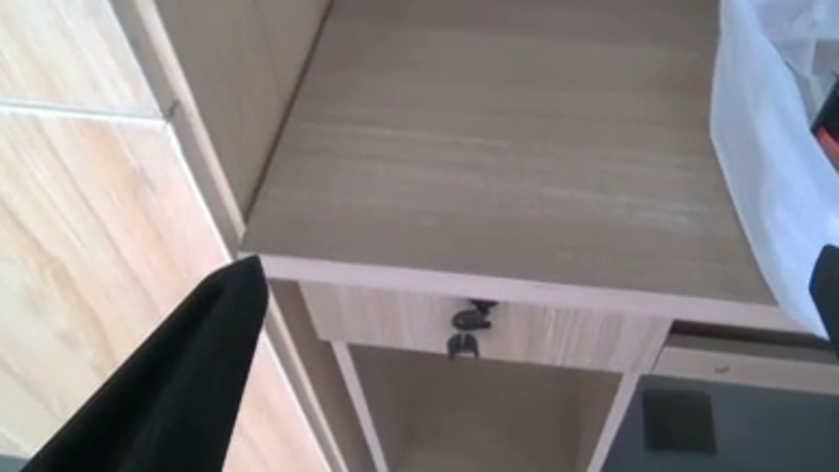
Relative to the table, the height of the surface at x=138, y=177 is 0.056 m.
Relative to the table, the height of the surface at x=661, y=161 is 0.000 m.
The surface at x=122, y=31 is 0.173 m above the table.
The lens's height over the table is 0.408 m.
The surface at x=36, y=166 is 0.058 m above the table.
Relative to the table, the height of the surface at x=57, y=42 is 0.161 m.
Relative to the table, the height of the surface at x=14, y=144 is 0.078 m.
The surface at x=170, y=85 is 0.123 m above the table.
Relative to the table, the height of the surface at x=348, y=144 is 0.000 m.
